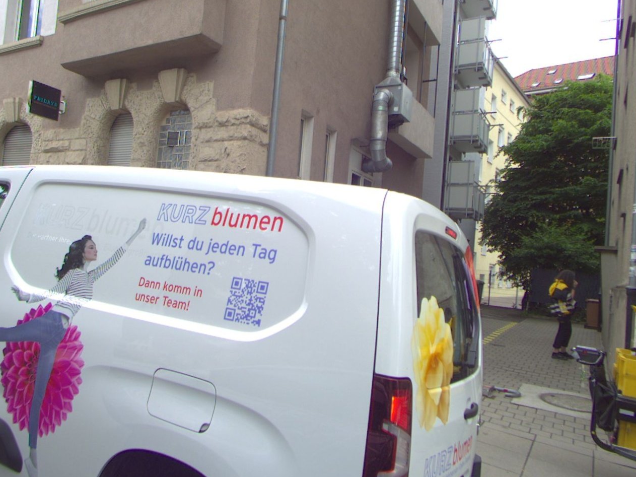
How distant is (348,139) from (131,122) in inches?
175

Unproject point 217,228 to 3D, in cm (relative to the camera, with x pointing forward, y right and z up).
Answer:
(178, -37, 3)

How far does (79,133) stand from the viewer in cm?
957

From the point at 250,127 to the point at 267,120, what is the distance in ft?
1.35

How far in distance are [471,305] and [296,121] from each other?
6973 millimetres

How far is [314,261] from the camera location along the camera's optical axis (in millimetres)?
1723

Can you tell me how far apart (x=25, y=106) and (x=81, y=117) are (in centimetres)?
207

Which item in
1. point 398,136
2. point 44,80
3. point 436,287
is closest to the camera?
point 436,287

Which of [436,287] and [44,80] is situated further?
[44,80]

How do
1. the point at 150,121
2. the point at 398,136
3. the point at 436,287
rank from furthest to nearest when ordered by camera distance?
the point at 398,136
the point at 150,121
the point at 436,287

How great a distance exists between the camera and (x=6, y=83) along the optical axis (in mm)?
10936

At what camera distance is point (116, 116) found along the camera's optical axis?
9.36 m

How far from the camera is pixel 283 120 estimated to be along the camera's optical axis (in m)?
8.36

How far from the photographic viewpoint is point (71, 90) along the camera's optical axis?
9.78m

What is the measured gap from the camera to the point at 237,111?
766 cm

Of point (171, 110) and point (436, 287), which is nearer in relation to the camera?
point (436, 287)

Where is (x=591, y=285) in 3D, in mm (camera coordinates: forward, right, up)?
(18421, 9625, -1611)

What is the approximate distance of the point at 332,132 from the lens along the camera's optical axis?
33.4 ft

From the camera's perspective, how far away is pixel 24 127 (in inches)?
431

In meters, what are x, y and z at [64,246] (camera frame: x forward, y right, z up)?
(2.19, -1.17, -0.04)

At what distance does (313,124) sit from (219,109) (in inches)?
80.9

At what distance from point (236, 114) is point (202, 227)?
20.0 feet

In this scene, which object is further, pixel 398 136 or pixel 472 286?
pixel 398 136
